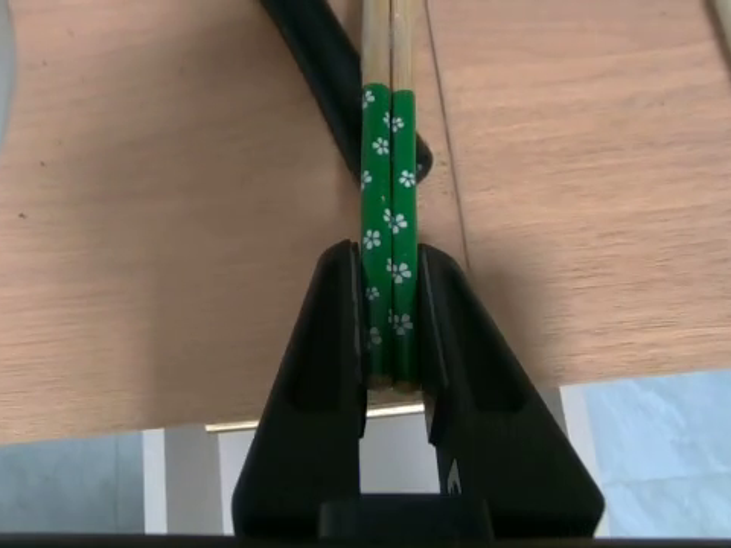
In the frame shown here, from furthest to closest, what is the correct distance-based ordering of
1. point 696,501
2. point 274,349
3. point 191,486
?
point 696,501, point 191,486, point 274,349

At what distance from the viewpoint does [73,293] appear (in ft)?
0.511

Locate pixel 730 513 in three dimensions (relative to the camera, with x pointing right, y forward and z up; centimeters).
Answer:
(61.4, 84.8, -40.5)

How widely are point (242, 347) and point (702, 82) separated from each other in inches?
6.58

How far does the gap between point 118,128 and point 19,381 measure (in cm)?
8.9

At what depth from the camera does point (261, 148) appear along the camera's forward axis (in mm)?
164

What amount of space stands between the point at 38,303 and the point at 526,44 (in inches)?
7.21

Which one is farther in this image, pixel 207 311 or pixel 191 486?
pixel 191 486

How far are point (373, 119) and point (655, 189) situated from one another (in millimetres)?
89

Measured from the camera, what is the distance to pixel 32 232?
0.161 m

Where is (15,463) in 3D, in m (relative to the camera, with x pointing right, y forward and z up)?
(-0.646, 0.889, -0.351)

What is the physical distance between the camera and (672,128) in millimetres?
157

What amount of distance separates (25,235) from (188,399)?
0.080m

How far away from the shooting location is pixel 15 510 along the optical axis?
88.0 cm

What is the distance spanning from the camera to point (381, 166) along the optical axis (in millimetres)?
139

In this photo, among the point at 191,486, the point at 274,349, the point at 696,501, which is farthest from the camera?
the point at 696,501

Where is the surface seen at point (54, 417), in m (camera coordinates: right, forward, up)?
(-0.095, 0.148, -0.044)

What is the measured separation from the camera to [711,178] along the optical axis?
15.3cm

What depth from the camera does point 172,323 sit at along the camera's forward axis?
0.152 m

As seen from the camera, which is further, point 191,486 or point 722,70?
point 191,486

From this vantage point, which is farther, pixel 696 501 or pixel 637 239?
pixel 696 501

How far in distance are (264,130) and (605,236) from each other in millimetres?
114

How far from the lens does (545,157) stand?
0.520ft
